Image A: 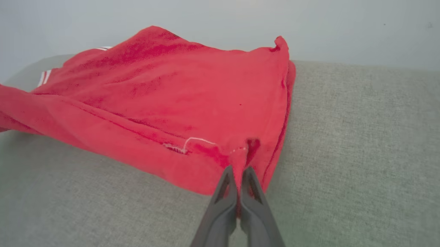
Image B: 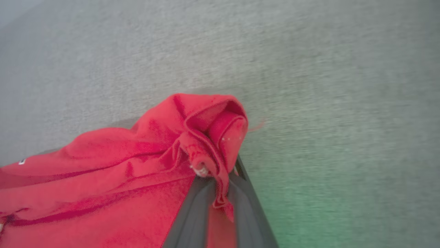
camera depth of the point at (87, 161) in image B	0.13 meters
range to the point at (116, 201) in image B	0.12 meters
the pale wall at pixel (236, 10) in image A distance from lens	0.43 meters
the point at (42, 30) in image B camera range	0.21 meters
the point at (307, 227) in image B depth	0.10 meters
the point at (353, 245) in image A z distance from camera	0.12 meters
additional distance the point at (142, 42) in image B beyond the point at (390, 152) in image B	0.06 meters
